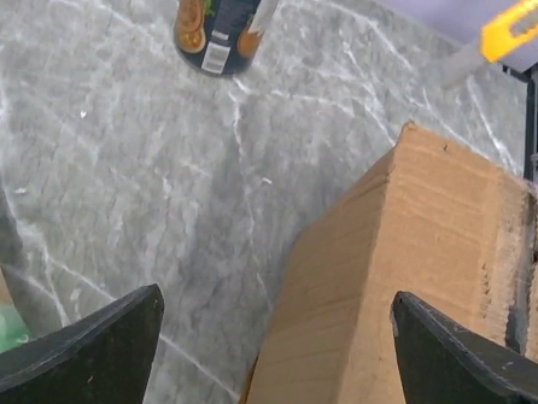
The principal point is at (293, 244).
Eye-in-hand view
Prompt: Please provide the camera-relative position of the white label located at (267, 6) as an (x, y, z) triple in inches, using the convention x right, y down, z forward.
Response: (-0.8, -6.9, 13.7)

